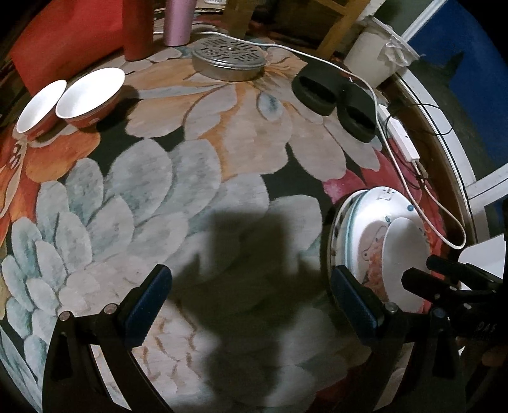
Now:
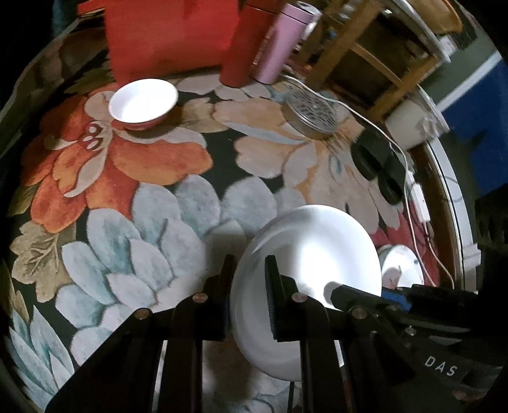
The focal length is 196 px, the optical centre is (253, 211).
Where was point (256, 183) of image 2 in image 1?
[146, 145]
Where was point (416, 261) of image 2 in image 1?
[411, 208]
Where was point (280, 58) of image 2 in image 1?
[183, 19]
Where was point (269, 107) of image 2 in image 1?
[177, 65]
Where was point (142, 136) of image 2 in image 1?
[46, 138]
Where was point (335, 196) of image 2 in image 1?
[267, 137]
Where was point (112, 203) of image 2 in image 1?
[24, 211]
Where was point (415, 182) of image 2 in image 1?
[391, 116]
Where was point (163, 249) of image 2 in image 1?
[57, 245]
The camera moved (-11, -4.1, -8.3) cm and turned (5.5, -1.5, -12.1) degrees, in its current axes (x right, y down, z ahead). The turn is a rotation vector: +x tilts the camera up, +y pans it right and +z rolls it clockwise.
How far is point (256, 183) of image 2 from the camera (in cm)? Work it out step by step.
Same point in image 1: (146, 145)
Lens distortion: too large to triangulate
Estimated depth: about 29.5 cm
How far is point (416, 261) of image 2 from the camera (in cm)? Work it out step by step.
Same point in image 1: (411, 208)
Lens distortion: too large to triangulate
Estimated depth: about 29.9 cm
